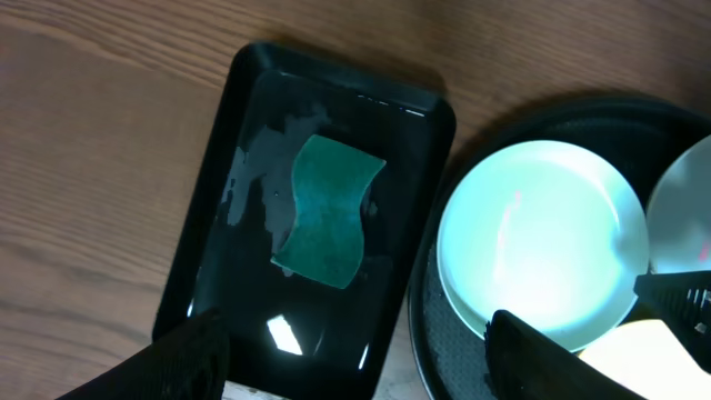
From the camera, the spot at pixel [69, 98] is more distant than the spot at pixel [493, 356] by 231 mm.
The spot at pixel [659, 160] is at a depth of 325 mm.
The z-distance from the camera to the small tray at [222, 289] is 328 mm.
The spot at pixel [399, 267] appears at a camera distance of 325 mm.
